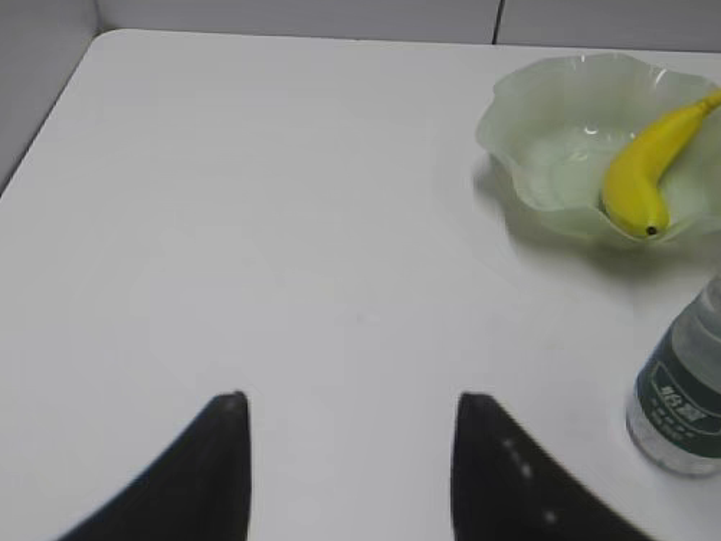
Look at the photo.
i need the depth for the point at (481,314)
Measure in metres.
approximately 0.463 m

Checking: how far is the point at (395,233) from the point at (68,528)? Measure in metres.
approximately 0.279 m

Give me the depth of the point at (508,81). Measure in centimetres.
approximately 55.5 cm

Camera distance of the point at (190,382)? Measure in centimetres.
approximately 41.5 cm

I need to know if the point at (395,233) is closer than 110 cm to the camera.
yep

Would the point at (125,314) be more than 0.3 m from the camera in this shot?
yep

